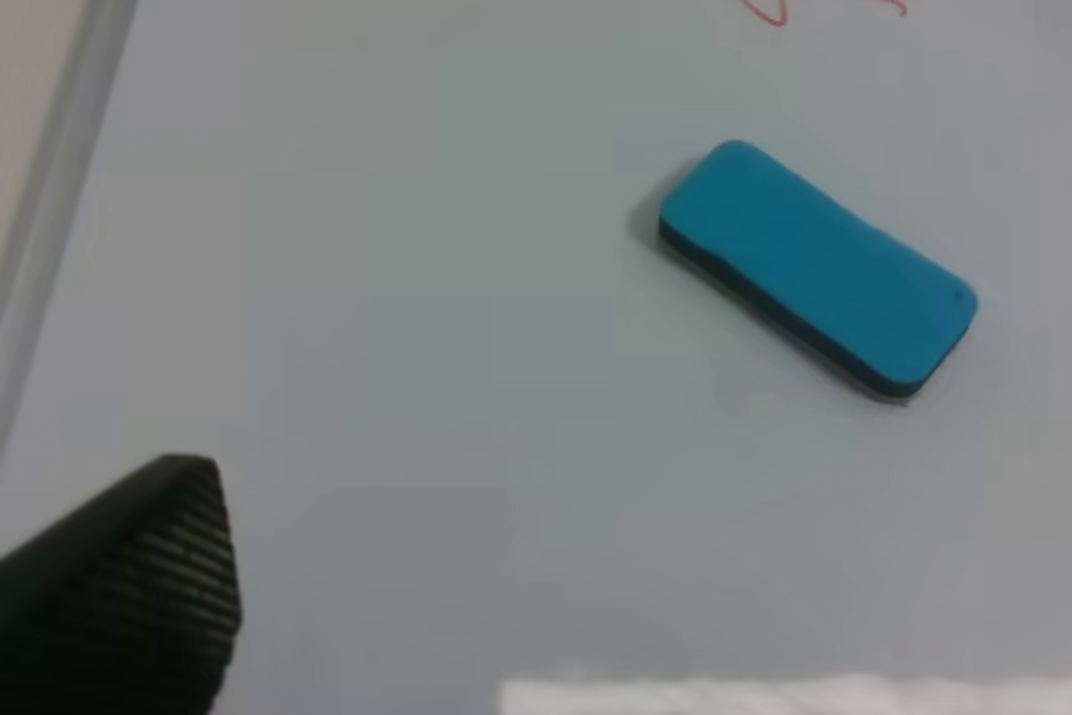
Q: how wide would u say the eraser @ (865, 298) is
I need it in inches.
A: 2 inches
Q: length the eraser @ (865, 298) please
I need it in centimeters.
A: 11 centimeters
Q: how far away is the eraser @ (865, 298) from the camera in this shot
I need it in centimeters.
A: 40 centimeters
